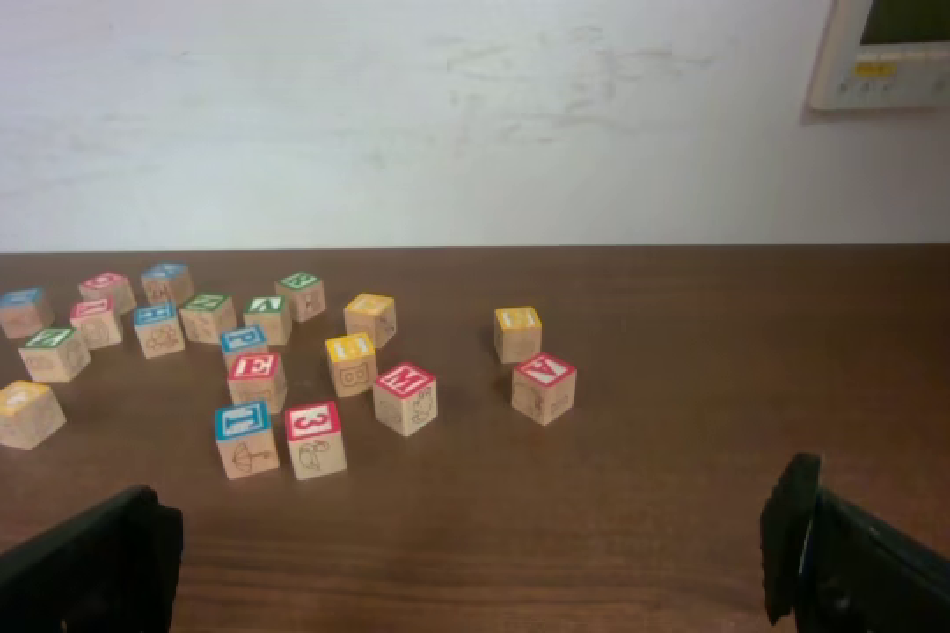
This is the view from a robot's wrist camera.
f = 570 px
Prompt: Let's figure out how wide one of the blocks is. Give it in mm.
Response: 30 millimeters

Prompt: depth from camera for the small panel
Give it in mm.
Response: 513 millimeters

